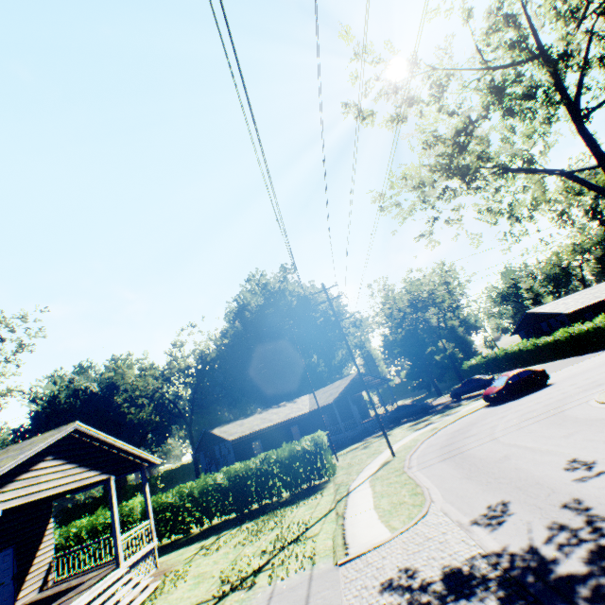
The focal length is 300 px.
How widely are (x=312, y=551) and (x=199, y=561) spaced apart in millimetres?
6457

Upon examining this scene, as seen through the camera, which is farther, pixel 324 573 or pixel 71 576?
pixel 71 576

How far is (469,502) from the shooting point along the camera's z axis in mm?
8992

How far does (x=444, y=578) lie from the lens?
20.1ft

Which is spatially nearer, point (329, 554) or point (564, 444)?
point (329, 554)

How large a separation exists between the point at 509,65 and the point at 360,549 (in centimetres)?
1891

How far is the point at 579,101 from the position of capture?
13.3 meters

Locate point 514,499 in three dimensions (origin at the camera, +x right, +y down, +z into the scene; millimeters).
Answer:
(5744, 5335, 8188)

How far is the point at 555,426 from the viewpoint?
41.9 feet

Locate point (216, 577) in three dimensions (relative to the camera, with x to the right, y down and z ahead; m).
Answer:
(-3.04, 9.66, 10.64)

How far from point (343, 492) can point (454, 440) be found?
6857mm

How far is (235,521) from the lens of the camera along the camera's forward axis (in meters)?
17.3

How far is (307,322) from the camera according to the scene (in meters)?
56.6

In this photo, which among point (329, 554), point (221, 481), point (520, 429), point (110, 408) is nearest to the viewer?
point (329, 554)

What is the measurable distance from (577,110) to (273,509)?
960 inches

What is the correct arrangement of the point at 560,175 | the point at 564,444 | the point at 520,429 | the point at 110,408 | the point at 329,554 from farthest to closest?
the point at 110,408 → the point at 560,175 → the point at 520,429 → the point at 564,444 → the point at 329,554

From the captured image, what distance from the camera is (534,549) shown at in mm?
6016

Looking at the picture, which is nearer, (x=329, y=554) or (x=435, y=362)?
(x=329, y=554)

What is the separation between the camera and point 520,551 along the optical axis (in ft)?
20.0

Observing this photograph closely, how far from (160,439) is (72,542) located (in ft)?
170

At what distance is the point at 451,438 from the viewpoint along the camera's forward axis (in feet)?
57.5

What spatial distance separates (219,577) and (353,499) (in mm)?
5735

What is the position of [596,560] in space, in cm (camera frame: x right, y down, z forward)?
(506, 444, 522)
